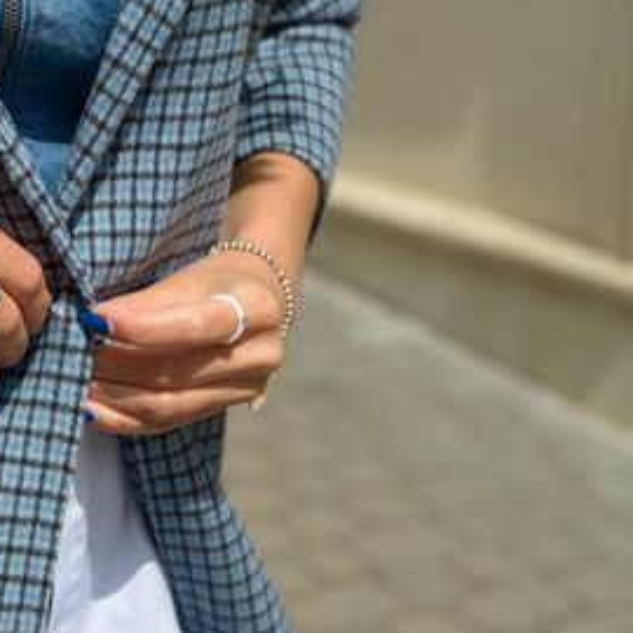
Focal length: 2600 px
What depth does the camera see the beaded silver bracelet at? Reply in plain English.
Roughly 111.4 centimeters.

